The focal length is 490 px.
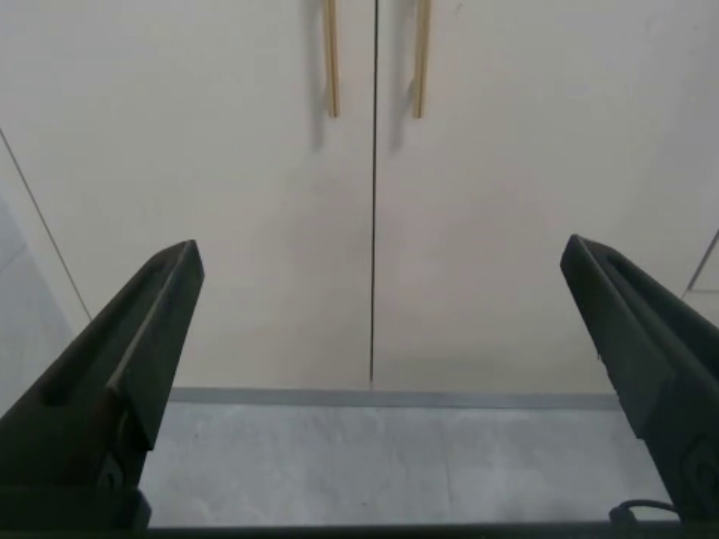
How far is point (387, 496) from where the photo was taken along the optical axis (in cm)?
70.4

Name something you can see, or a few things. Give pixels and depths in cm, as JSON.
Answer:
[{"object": "cupboard doors", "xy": [171, 150], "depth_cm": 47.3}]

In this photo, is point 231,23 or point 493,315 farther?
point 493,315

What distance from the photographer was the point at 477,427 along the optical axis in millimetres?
784

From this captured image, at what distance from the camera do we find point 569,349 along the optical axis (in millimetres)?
654

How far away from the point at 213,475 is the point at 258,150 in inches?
19.72

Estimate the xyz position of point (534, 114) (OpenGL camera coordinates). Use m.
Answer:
(0.158, 0.141, -0.452)

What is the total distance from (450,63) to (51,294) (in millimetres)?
528

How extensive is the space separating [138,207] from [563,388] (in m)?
0.607

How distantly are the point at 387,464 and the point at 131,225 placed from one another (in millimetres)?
494

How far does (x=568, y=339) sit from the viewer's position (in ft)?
2.104

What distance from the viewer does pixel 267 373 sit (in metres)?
0.693

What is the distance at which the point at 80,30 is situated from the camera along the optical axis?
40.4 cm

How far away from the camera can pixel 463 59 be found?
421 mm

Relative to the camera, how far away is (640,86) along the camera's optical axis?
0.434 meters

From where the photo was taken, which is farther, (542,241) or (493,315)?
(493,315)

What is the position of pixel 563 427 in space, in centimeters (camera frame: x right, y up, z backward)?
(32.2, -25.0, -78.1)

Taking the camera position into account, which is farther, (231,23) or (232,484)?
(232,484)
